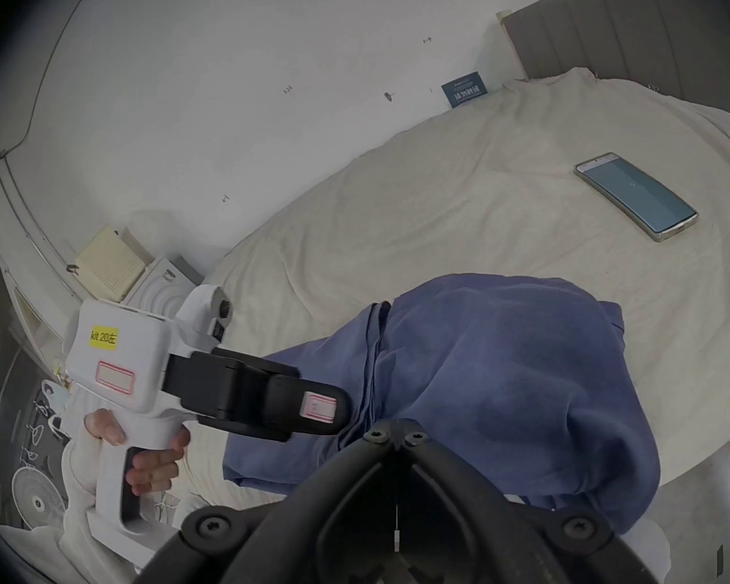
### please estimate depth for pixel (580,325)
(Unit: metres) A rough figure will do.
Roughly 0.12m from the viewpoint.

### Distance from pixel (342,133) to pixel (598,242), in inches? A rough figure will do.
Somewhere around 45in.

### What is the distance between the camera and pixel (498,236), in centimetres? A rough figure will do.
I'd say 26cm.

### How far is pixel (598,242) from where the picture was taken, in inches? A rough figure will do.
7in.

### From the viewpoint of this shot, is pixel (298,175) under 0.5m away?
no

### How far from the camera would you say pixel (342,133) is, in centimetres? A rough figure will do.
Pixel (342,133) sits about 105cm away.

